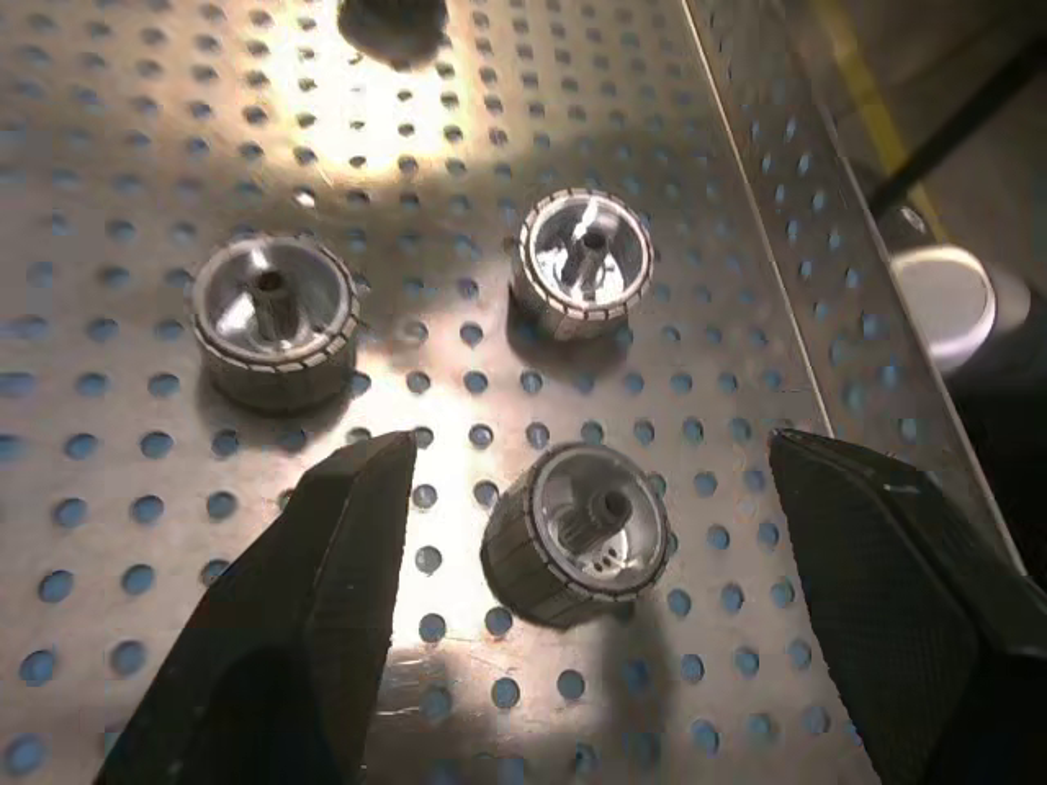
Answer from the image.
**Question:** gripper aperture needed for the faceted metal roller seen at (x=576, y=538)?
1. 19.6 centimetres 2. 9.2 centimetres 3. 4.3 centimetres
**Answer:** 3

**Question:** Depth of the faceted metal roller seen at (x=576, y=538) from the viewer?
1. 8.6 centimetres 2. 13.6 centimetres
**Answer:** 2

